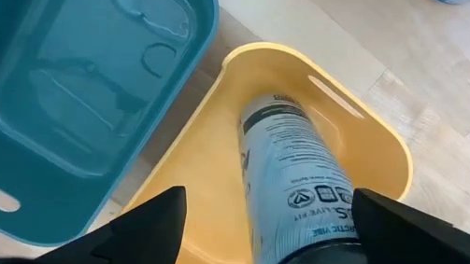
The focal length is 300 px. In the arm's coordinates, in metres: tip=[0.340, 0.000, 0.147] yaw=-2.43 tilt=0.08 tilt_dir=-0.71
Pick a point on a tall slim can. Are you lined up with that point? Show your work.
Tall slim can: pixel (302, 199)
Spot straight below the gripper: (265, 156)
Error right in the image ≈ 0.012 m
Error up in the image ≈ -0.005 m
Image right, in the arm's axes = (cos(yaw), sin(yaw)) = (cos(-2.43), sin(-2.43)) = (-0.757, -0.653)
Image up, in the arm's axes = (-sin(yaw), cos(yaw)) = (0.653, -0.757)
Move = error right * image right + error up * image up = 0.012 * (-0.757, -0.653) + (-0.005) * (0.653, -0.757) = (-0.012, -0.004) m
New position = tip + move = (0.340, 0.000) + (-0.012, -0.004) = (0.328, -0.004) m
Length of the move = sqrt((-0.012)^2 + (-0.004)^2) = 0.013 m
Lined up (within 0.02 m)? 0.013 < 0.02, so yes
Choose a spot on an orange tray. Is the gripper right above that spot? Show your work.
Orange tray: pixel (381, 143)
Spot straight below the gripper: (265, 156)
Error right in the image ≈ 0.080 m
Error up in the image ≈ -0.007 m, ignoring height (the point only appears above the landing spot because of the viewpoint)
Image right, in the arm's axes = (cos(yaw), sin(yaw)) = (cos(-2.43), sin(-2.43)) = (-0.757, -0.653)
Image up, in the arm's axes = (-sin(yaw), cos(yaw)) = (0.653, -0.757)
Move = error right * image right + error up * image up = 0.080 * (-0.757, -0.653) + (-0.007) * (0.653, -0.757) = (-0.065, -0.047) m
New position = tip + move = (0.340, 0.000) + (-0.065, -0.047) = (0.275, -0.047) m
Length of the move = sqrt((-0.065)^2 + (-0.047)^2) = 0.080 m
Lined up (within 0.02 m)? 0.080 >= 0.02, so no
